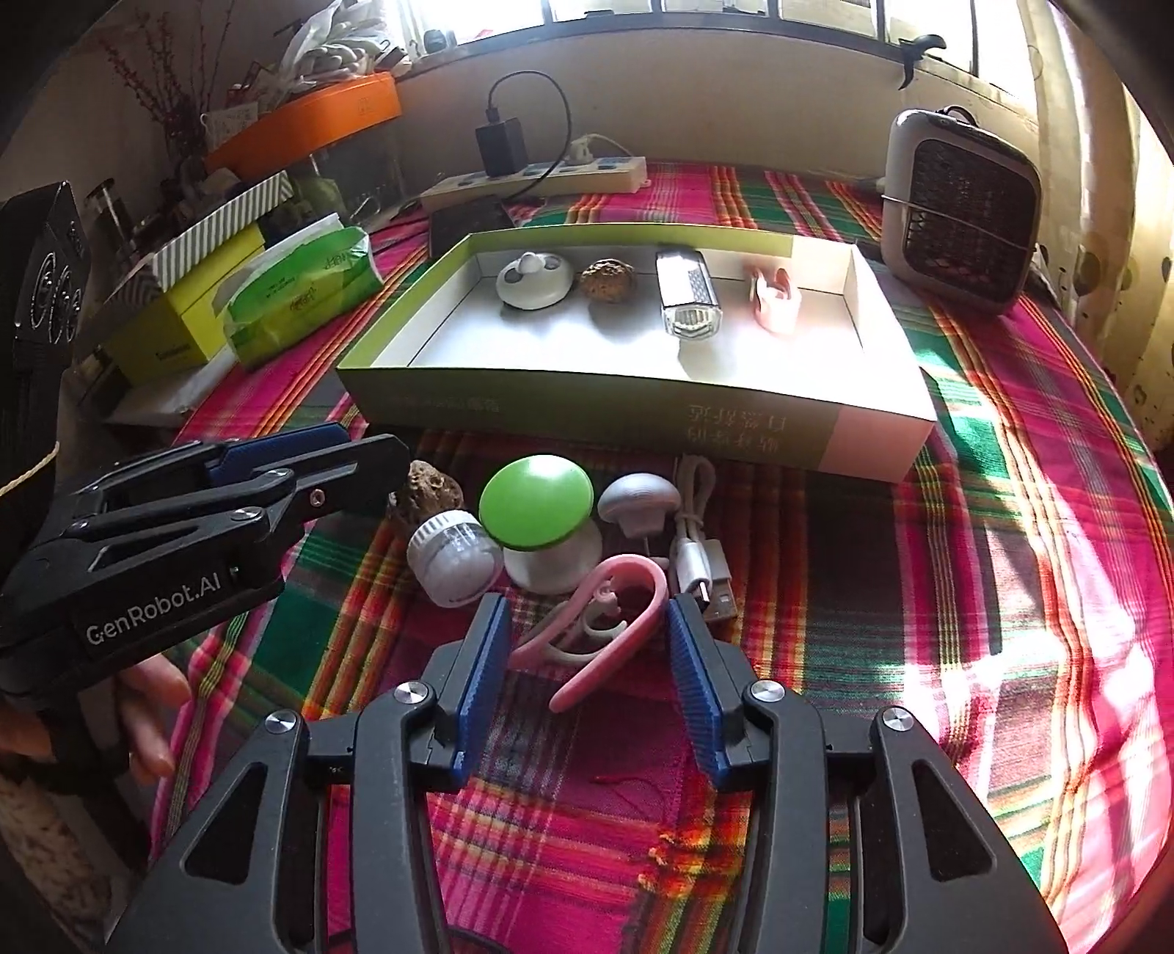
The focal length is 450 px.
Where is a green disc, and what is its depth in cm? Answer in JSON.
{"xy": [536, 501], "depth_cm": 12.7}
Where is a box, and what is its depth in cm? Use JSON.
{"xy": [829, 415], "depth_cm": 12.9}
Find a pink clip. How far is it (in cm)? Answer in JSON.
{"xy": [621, 571], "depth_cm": 12.3}
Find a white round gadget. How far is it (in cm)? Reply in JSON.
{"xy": [540, 279], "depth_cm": 23.3}
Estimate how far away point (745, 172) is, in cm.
40.6
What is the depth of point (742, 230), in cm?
21.0
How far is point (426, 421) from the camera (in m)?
0.188
